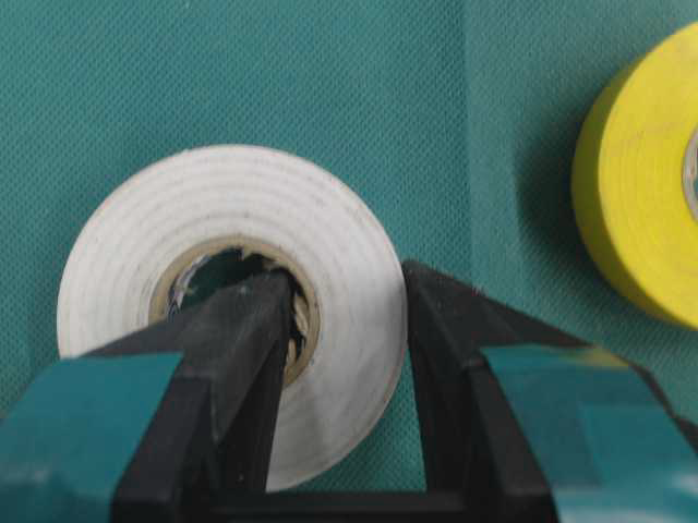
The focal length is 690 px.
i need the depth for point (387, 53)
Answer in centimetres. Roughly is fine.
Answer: ~16 centimetres
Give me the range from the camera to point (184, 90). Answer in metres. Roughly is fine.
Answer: ~0.16 metres
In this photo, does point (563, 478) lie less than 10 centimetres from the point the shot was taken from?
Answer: Yep
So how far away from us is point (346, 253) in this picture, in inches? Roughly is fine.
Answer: ~6 inches
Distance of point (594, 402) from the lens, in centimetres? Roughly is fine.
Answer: ~8 centimetres
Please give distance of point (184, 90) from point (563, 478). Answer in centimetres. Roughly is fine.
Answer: ~13 centimetres
